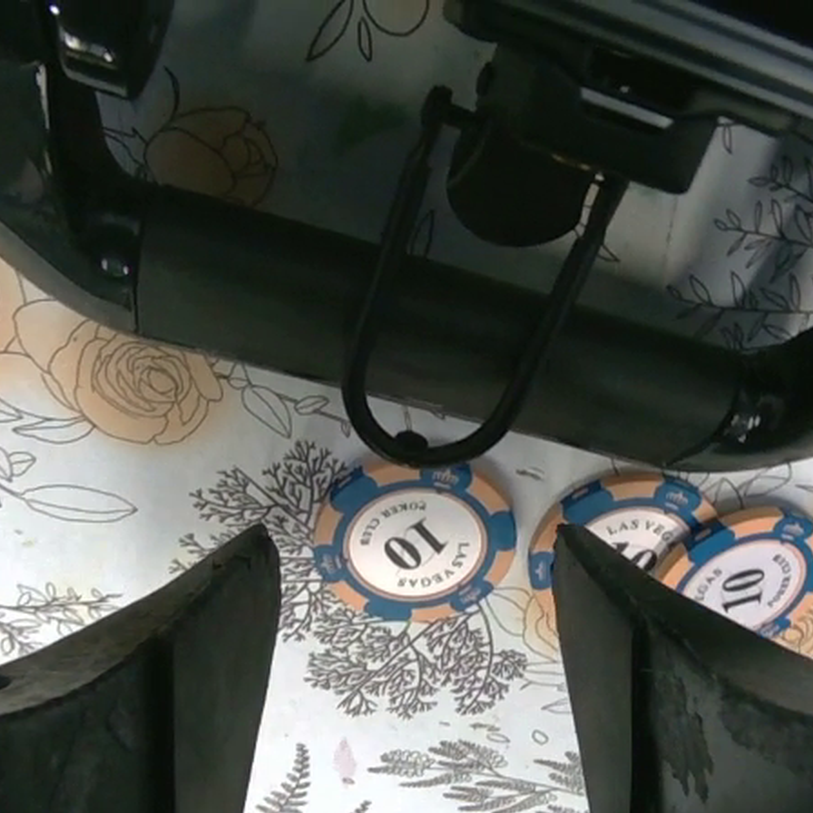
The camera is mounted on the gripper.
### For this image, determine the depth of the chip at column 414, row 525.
About 152 millimeters.

